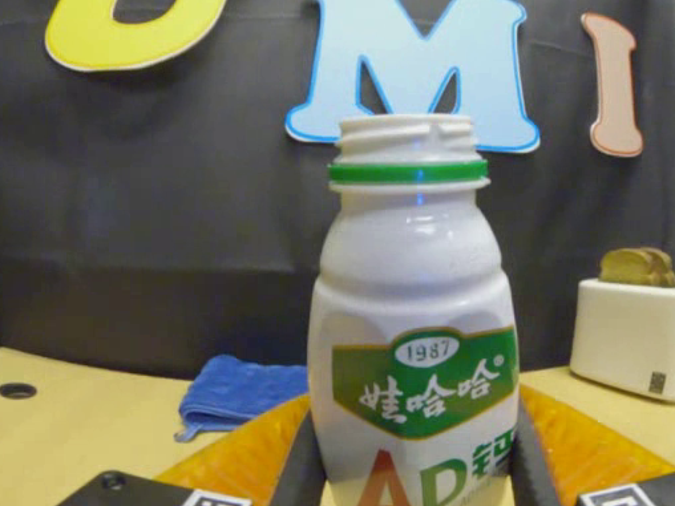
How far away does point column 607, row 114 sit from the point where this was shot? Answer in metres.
0.561
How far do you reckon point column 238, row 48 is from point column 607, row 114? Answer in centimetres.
58.7
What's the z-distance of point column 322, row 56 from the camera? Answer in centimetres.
48.7
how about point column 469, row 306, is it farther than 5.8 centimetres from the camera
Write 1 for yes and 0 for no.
1
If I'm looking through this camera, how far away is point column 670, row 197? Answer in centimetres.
59.6
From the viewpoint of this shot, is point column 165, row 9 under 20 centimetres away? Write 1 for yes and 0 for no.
0
